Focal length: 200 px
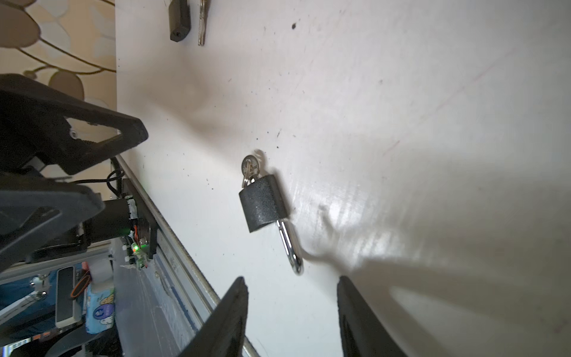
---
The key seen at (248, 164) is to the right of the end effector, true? no
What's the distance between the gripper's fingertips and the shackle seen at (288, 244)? Distance is 3.6 cm.
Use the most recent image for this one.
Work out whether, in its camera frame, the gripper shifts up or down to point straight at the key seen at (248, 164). It's up.
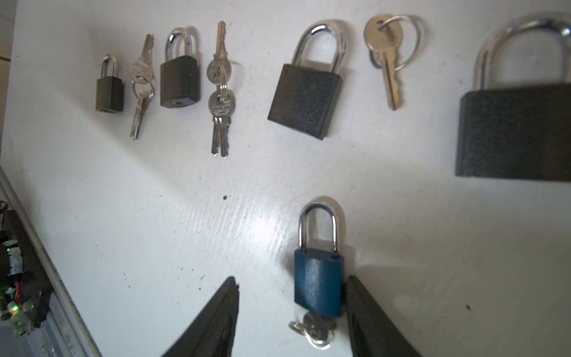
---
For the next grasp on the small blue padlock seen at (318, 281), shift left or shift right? Right, as far as I can tell.
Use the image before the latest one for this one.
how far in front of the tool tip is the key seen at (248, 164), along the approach 7.3 cm along the approach axis.
